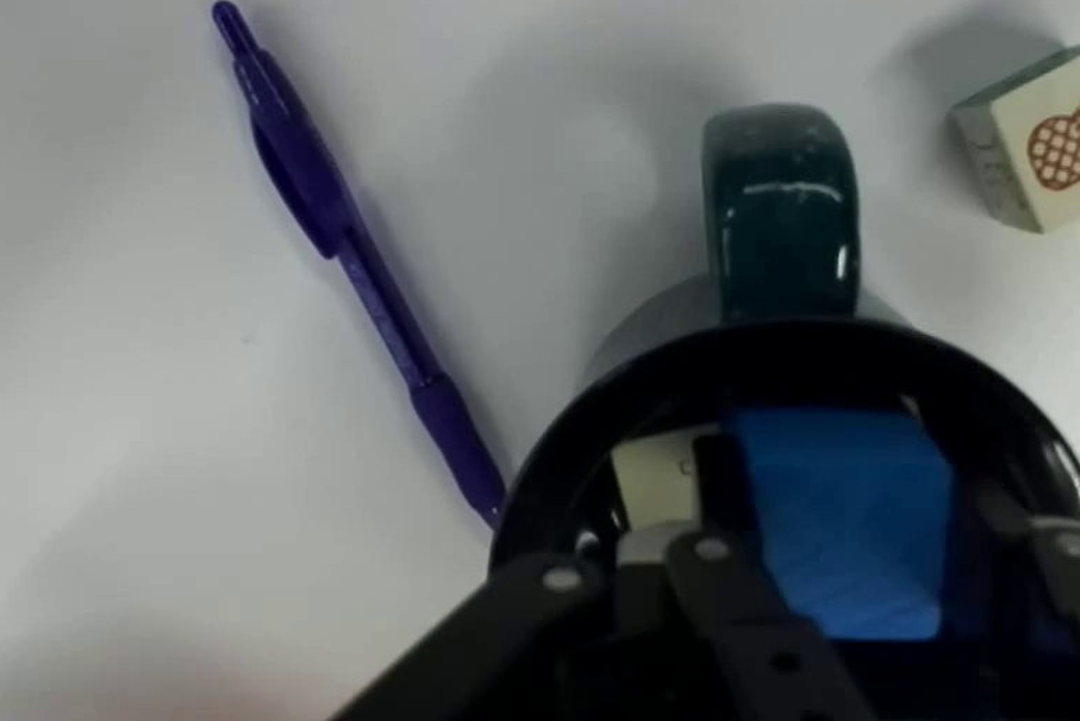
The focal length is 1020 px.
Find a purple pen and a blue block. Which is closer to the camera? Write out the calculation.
Purple pen: pixel (349, 237), depth ≈ 24.7 cm
Blue block: pixel (845, 487), depth ≈ 15.1 cm
Depths: 15.1 < 24.7
Closer to the camera: blue block
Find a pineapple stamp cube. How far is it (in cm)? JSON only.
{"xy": [1070, 137], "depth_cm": 21.4}
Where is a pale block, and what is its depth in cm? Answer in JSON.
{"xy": [656, 473], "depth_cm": 17.2}
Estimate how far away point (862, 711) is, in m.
0.090
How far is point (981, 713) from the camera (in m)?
0.152
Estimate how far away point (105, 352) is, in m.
0.261
